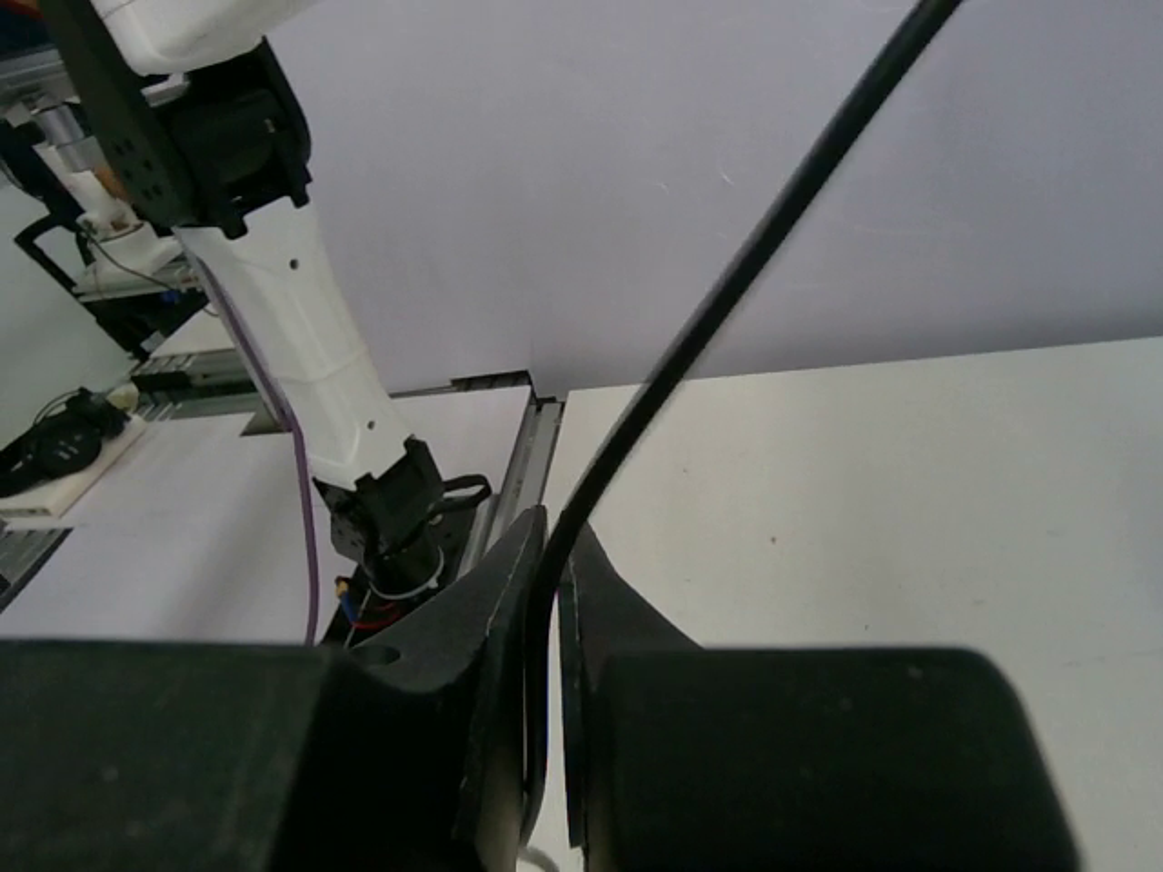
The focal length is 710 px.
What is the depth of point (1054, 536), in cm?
53.0
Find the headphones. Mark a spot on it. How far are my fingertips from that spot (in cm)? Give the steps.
Where the fingertips would meet: pixel (551, 526), depth: about 14.9 cm
Headphones: pixel (66, 440), depth: about 81.8 cm
Forward = object depth - fingertip depth = 81.8 - 14.9 = 66.9 cm
Right of the fingertips: about -59.3 cm
Down from the fingertips: about -2.4 cm
Straight-line distance = sqrt(forward^2 + right^2 + down^2) = sqrt(66.9^2 + (-59.3)^2 + (-2.4)^2) = 89.4 cm
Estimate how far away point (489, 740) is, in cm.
7.0
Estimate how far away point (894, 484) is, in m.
0.607
